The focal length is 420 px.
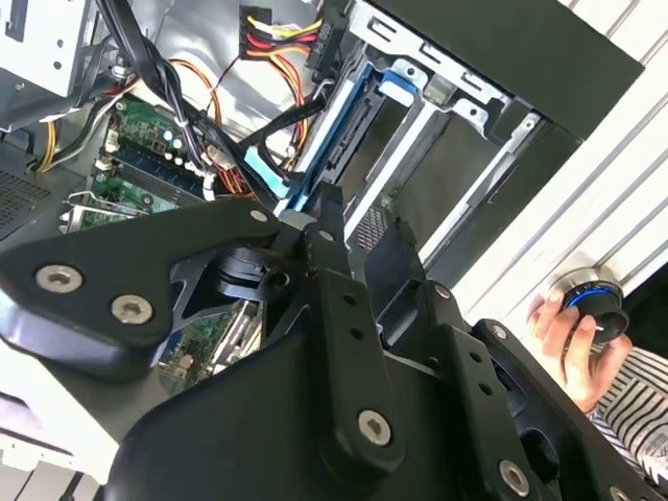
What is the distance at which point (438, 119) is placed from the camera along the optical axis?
1.132 feet

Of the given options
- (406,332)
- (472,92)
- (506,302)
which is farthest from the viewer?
(506,302)

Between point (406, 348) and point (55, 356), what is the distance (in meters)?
0.081

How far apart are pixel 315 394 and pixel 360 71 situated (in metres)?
0.172

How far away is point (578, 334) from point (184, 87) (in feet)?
1.385

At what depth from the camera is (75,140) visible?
34.7 centimetres

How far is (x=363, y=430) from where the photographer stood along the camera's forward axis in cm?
6.1

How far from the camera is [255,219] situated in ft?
0.353

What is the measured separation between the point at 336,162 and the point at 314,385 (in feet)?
0.522

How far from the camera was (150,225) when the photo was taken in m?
0.086

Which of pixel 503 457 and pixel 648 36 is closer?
pixel 503 457

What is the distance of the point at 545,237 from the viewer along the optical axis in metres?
0.413

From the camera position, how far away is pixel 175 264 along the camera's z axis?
0.265ft

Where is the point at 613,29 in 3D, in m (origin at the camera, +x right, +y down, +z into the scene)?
(0.218, -0.170, 0.317)

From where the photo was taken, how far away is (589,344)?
39.5 cm

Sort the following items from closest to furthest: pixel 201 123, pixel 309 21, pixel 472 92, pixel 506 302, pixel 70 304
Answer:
pixel 70 304 < pixel 472 92 < pixel 201 123 < pixel 309 21 < pixel 506 302

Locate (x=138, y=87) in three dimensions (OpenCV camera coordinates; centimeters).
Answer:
(-15.8, -13.2, 33.6)

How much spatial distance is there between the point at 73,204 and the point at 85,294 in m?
0.346

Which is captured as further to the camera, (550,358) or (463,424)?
(550,358)

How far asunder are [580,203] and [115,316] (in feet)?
1.409

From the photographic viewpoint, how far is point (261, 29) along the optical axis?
0.191 metres

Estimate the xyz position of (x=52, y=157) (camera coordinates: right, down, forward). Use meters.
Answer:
(-0.238, -0.078, 0.349)
